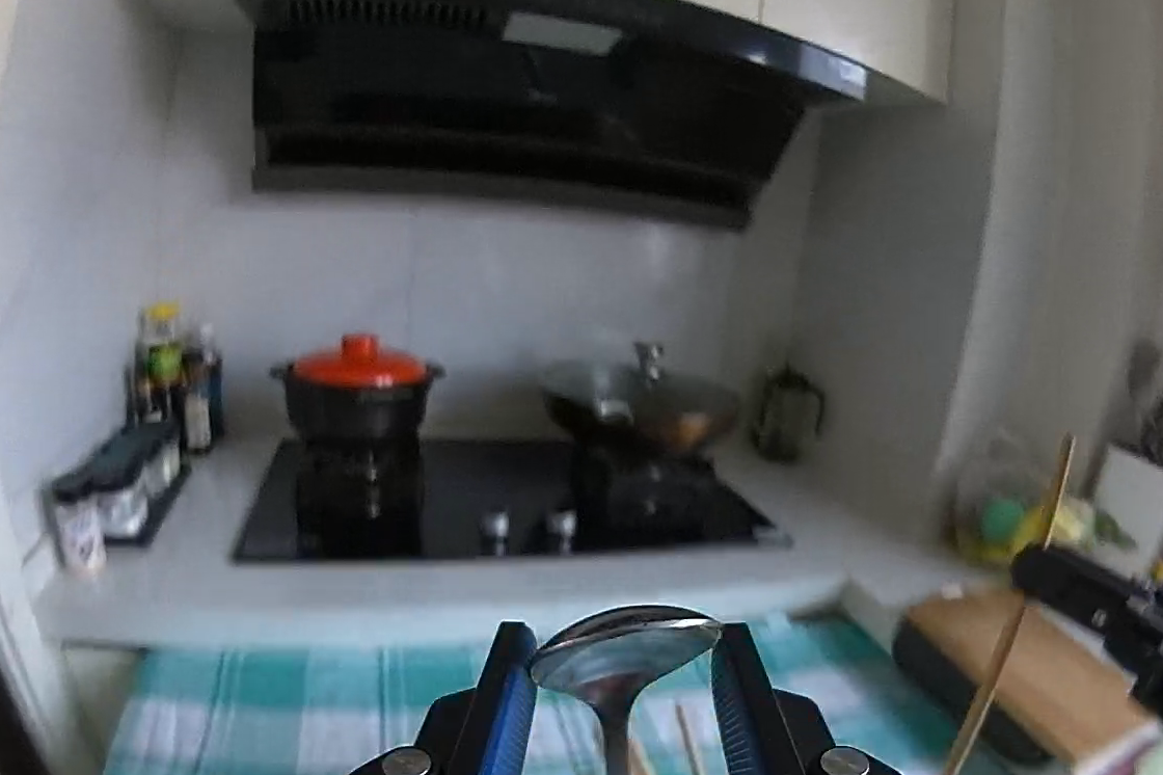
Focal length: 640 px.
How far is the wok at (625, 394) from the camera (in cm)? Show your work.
Physical size: about 30.0 cm
Edges: (540, 382), (738, 411)
Size in pixels = sqrt((738 - 540)^2 + (411 - 382)^2) = 200 px
Depth = focal length * physical size / size in pixels = 640 * 30.0 / 200 = 96.0 cm
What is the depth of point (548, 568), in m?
0.768
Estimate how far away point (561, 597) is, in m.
0.713
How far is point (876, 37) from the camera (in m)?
0.763
